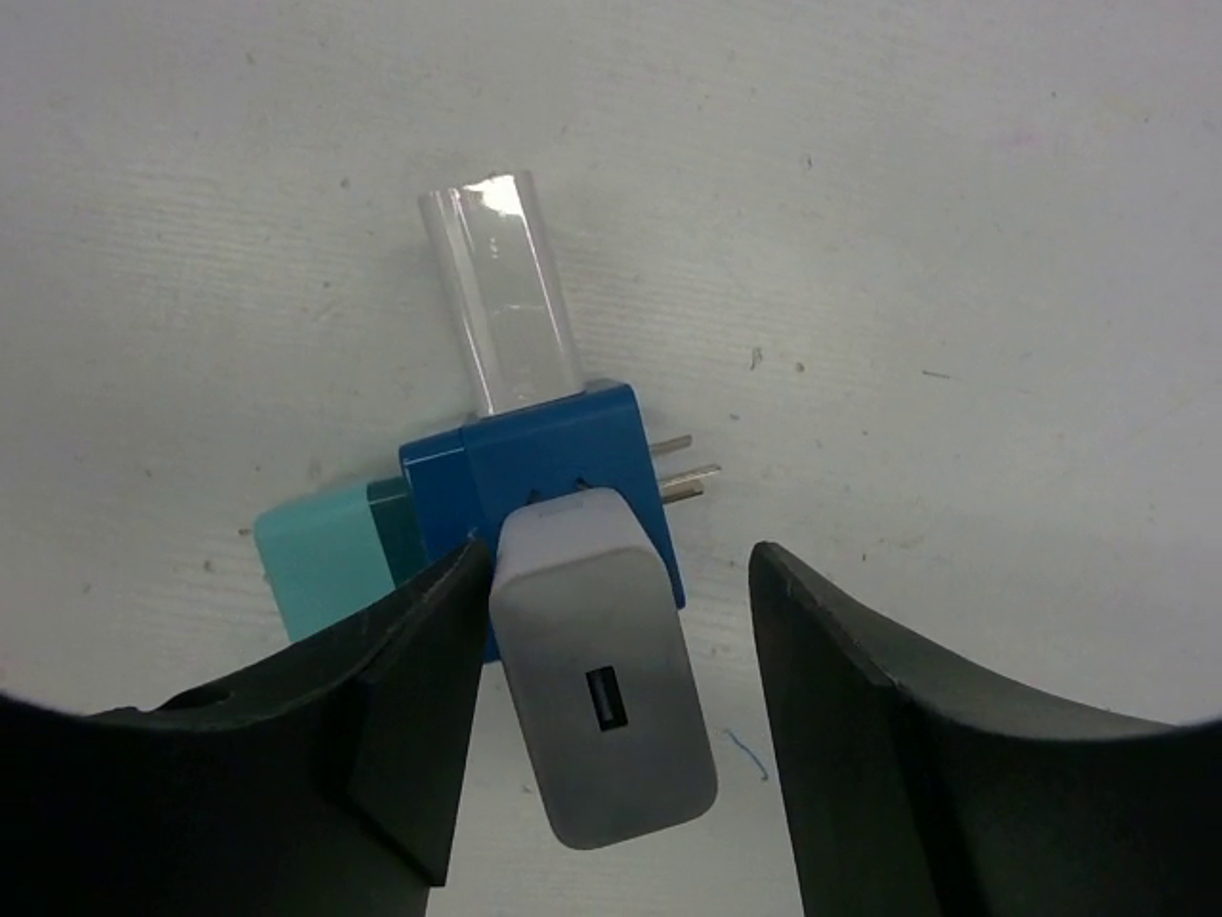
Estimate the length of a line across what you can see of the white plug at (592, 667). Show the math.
Physical size ≈ 2.8 cm
Edge pixels: (511, 689), (685, 644)
Size in pixels = √((685 - 511)² + (689 - 644)²) = 180 px
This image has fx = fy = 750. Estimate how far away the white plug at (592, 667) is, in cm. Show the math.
Distance from the camera = focal length · physical size / size in pixels = 750 · 2.8 / 180 = 11.7 cm
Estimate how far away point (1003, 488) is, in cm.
25.9
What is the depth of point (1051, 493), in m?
0.261
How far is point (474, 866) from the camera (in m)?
0.249
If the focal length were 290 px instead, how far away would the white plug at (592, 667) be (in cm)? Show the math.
Distance from the camera = focal length · physical size / size in pixels = 290 · 2.8 / 180 = 4.5 cm
